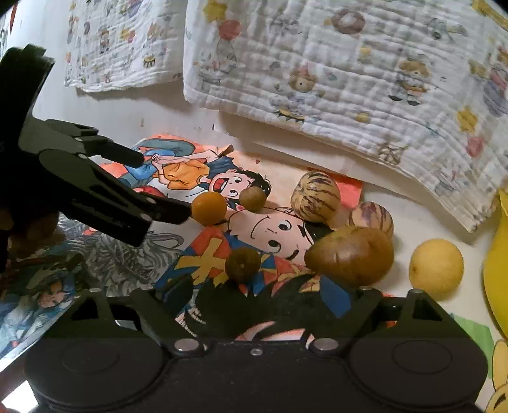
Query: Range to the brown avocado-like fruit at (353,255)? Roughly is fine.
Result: About 17 cm.
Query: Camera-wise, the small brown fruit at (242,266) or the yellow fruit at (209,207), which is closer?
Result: The small brown fruit.
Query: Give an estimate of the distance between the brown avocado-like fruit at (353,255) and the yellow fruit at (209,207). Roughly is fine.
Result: About 13 cm.
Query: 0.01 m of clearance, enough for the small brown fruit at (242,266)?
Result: No.
